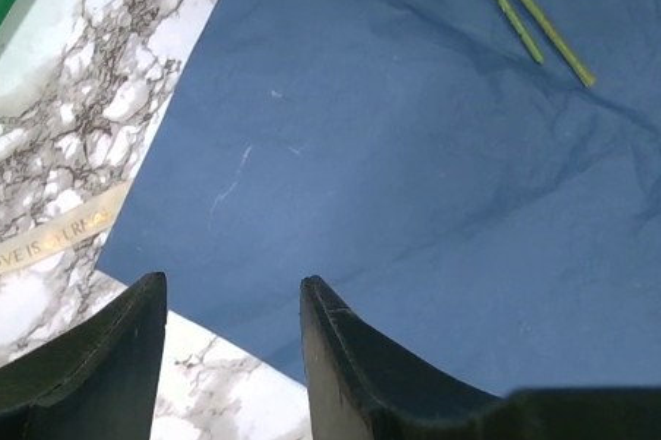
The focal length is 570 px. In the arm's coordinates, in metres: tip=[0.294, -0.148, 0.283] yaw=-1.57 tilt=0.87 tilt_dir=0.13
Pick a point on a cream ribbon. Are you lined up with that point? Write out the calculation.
Cream ribbon: pixel (87, 221)
Going straight down, the gripper lands at: (302, 235)
Gap right in the picture: about -0.164 m
Gap up in the picture: about 0.010 m
Picture right, in the arm's axes = (cos(yaw), sin(yaw)) = (cos(-1.57), sin(-1.57)) = (0.001, -1.000)
Picture up, in the arm's axes = (-sin(yaw), cos(yaw)) = (1.000, 0.001)
Move = gap right * picture right + gap up * picture up = -0.164 * (0.001, -1.000) + 0.010 * (1.000, 0.001) = (0.010, 0.164) m
Target = tip + move = (0.294, -0.148) + (0.010, 0.164) = (0.304, 0.016) m
Distance to move = sqrt(0.010^2 + 0.164^2) = 0.164 m
Lined up (within 0.02 m)? 0.164 >= 0.02, so no
